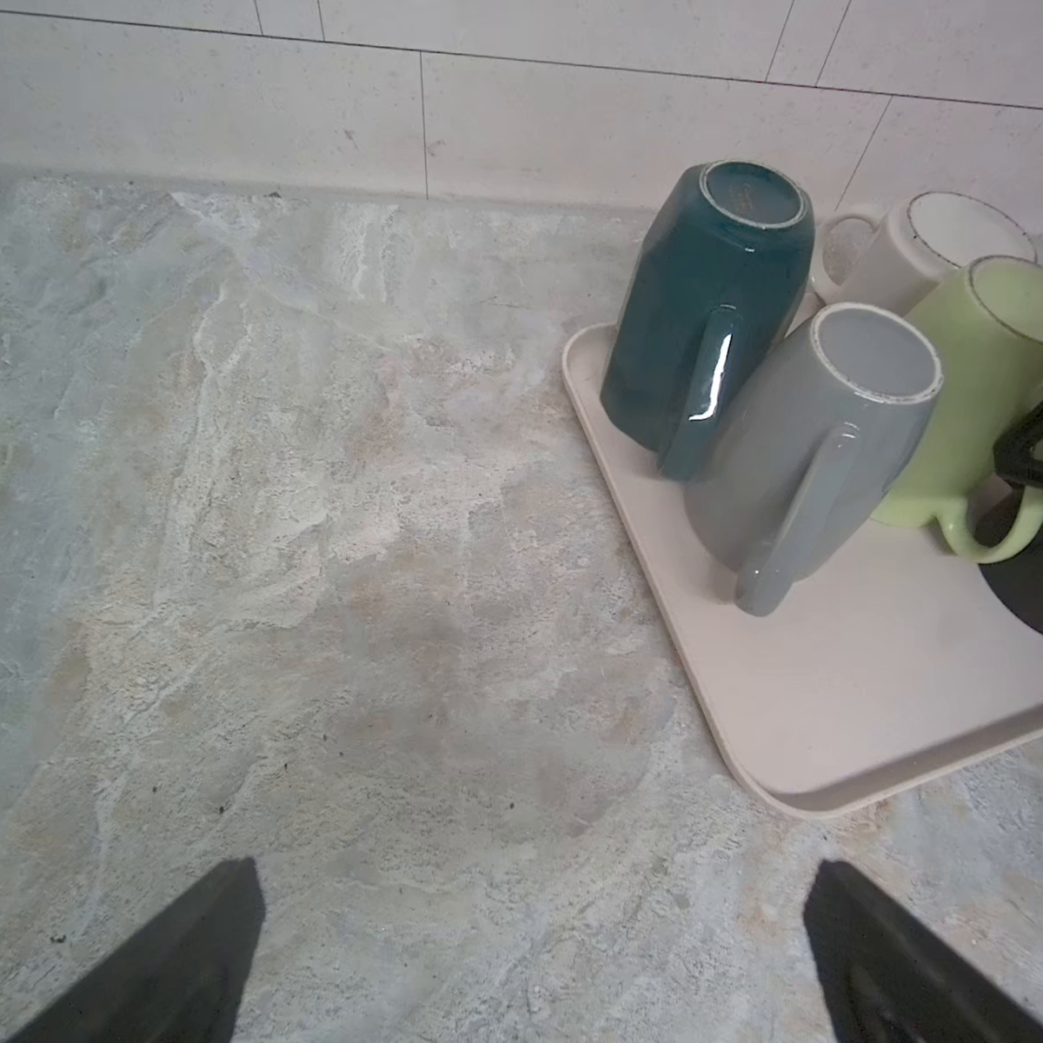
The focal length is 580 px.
The real width of the grey mug at (x=825, y=421) is roughly 3 inches.
Of the beige tray at (x=888, y=679) and the grey mug at (x=825, y=421), the one farther from the camera is the beige tray.
